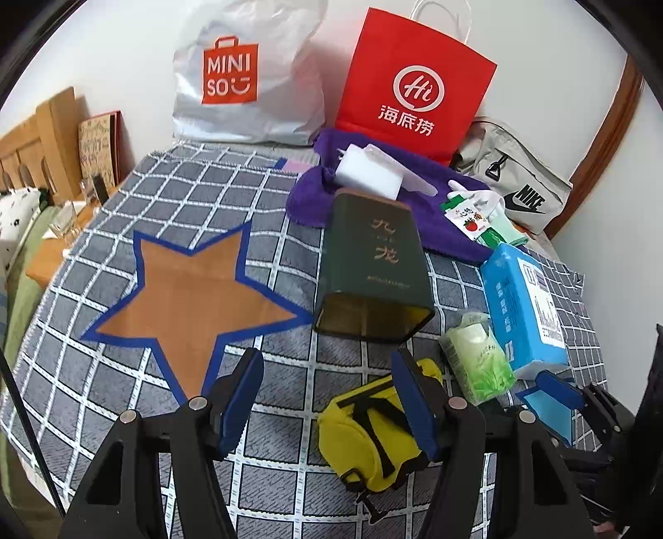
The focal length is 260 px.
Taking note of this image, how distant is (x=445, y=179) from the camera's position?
15.95 inches

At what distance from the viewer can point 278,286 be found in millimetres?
212

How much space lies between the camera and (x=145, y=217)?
220 millimetres

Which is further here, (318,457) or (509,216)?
(509,216)

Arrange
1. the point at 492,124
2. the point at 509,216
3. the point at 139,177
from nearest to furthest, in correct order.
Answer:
the point at 139,177, the point at 492,124, the point at 509,216

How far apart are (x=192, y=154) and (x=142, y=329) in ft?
0.883

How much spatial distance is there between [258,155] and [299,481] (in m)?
0.385

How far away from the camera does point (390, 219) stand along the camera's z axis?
209 millimetres

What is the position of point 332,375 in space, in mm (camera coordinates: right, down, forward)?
(4, 66, 184)

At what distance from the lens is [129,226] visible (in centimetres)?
20.7

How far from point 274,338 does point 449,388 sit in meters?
0.160

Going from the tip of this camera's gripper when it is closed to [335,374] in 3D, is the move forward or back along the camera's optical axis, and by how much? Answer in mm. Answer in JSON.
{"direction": "forward", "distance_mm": 55}

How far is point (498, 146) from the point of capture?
357 mm

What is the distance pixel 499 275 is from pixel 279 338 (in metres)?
0.259

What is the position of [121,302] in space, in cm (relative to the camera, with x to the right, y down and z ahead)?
(-17.6, 1.2, 16.5)

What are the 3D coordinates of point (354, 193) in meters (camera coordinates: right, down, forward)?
(0.025, -0.086, 0.221)

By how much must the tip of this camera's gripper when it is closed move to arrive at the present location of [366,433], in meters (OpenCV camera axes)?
(0.023, 0.051, 0.001)

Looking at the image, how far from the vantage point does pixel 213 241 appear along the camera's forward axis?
22.6 cm

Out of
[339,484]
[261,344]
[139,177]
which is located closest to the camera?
[339,484]

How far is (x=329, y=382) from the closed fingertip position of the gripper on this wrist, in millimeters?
61

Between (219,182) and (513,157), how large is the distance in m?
0.521

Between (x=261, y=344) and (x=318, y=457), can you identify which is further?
(x=261, y=344)

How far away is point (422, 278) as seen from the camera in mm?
177

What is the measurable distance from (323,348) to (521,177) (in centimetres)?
51.1

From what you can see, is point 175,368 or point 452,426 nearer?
point 452,426

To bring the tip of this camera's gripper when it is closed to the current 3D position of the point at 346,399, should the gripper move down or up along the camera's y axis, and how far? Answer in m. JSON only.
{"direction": "down", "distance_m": 0.038}

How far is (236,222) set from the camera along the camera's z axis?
248 mm
